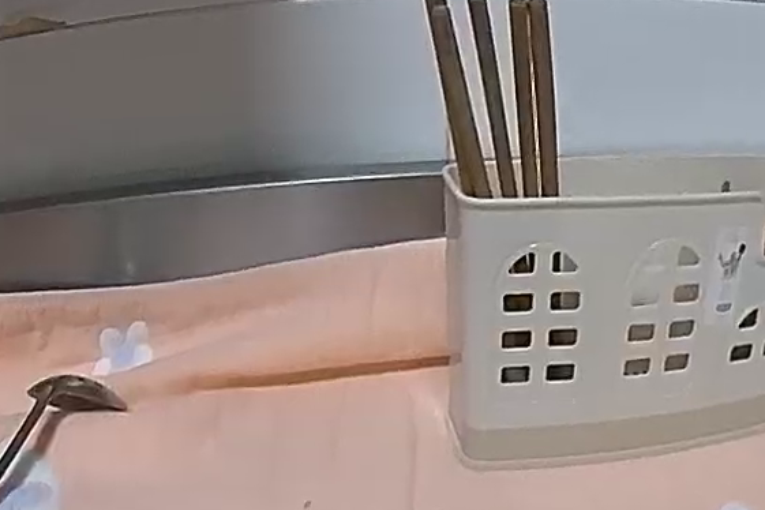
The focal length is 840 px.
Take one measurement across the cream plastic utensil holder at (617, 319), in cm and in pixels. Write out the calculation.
Physical size ≈ 15.5 cm
Opposite edges: (627, 158), (631, 454)
Size in pixels = √((631 - 627)² + (454 - 158)²) = 296 px
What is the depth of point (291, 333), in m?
0.492
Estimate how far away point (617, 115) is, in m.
0.516
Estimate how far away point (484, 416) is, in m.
0.416
